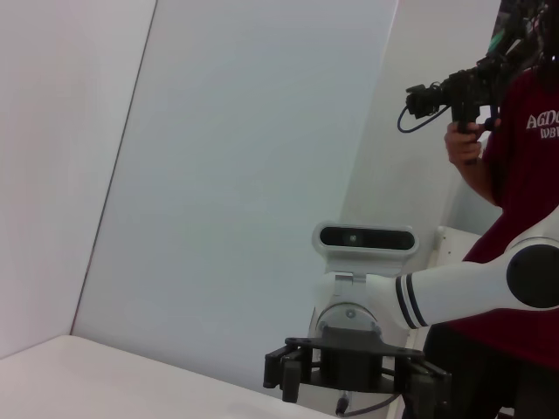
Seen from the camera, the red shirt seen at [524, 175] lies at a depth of 106.6 cm.
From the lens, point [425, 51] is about 180.6 cm away.
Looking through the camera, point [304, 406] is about 84.2 cm away.
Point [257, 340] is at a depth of 89.3 cm.
